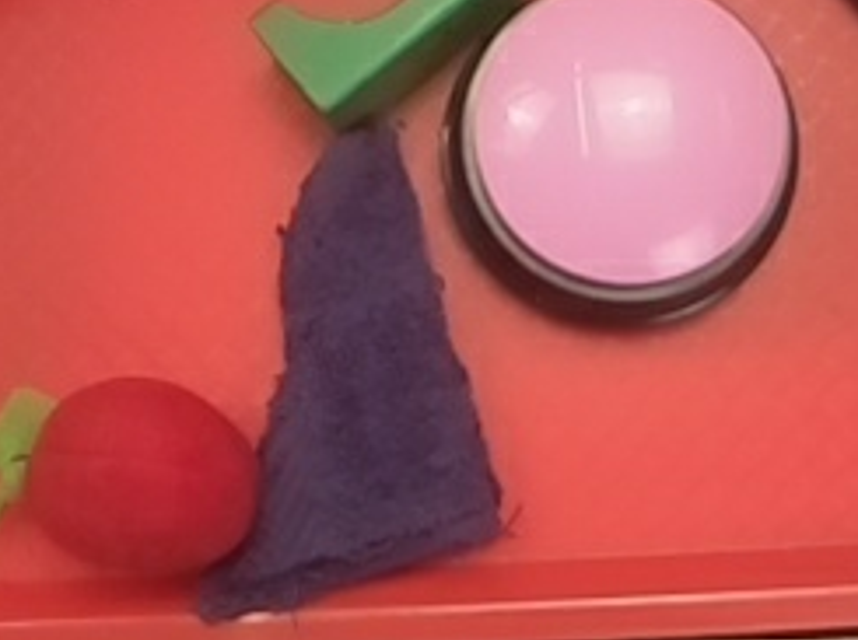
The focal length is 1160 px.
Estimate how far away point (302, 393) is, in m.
0.269
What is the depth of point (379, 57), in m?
0.255
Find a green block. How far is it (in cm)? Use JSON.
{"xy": [407, 47], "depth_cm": 25.6}
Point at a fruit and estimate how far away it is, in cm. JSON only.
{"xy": [138, 473], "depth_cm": 24.2}
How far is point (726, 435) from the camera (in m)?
0.281
